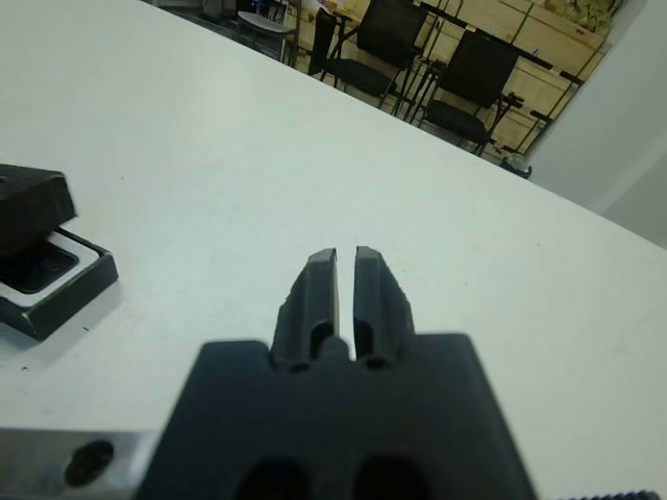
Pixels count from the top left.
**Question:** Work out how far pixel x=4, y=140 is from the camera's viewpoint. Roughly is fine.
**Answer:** About 0.23 m.

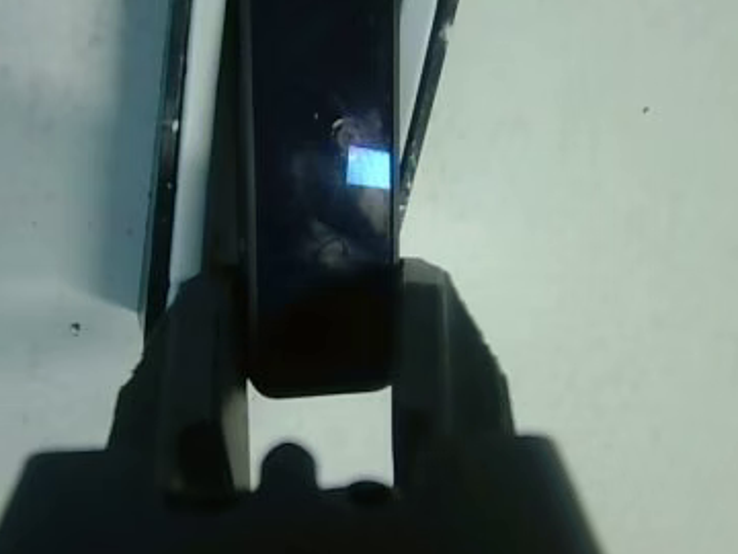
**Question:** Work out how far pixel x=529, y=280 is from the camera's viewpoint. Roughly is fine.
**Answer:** About 0.19 m.

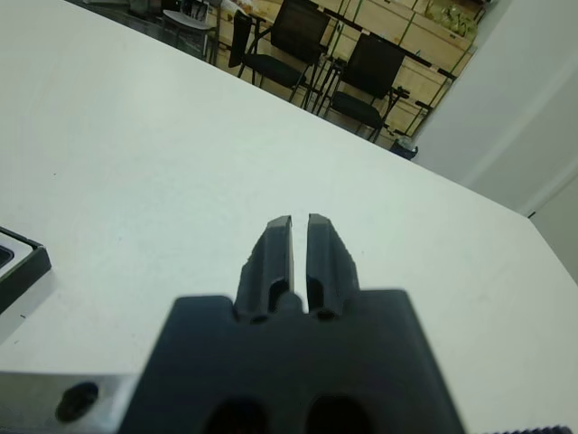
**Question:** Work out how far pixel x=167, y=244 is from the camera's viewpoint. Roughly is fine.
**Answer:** About 0.22 m.

